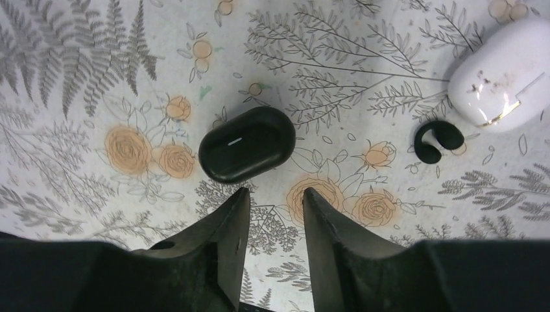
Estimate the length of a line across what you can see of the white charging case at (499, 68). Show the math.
Physical span ≈ 5.0 cm
Edges: (499, 30), (499, 131)
Apparent span = 131 − 30 = 101 px
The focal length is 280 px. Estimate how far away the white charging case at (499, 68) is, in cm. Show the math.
Distance = focal length × physical span / apparent span = 280 × 5.0 / 101 = 13.9 cm
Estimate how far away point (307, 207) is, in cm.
14.2
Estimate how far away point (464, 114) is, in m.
0.152
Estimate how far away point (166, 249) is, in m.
0.071
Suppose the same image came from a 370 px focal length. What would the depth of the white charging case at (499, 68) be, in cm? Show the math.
Distance = focal length × physical span / apparent span = 370 × 5.0 / 101 = 18.3 cm
